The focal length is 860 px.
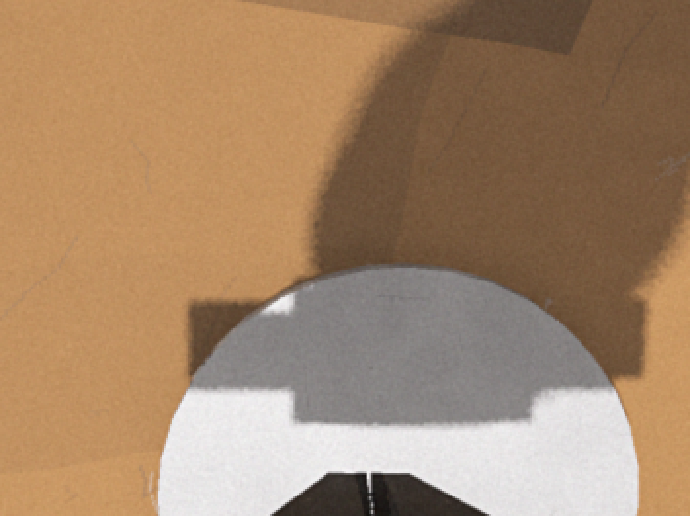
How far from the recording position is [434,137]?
17.6 centimetres

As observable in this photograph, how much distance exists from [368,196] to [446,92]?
0.026m

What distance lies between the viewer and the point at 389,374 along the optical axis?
0.600 ft

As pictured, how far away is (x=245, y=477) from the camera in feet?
0.611

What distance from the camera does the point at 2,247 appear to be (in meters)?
0.176

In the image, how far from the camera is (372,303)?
0.587ft

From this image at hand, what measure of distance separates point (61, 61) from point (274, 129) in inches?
1.77

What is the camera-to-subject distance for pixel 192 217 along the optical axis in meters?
0.177

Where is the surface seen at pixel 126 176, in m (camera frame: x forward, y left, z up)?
(0.174, 0.045, 0.017)

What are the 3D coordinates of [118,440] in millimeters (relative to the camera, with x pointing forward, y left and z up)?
(187, 49, -39)

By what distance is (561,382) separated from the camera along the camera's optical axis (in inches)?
7.30

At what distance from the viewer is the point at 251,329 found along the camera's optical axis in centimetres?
17.9
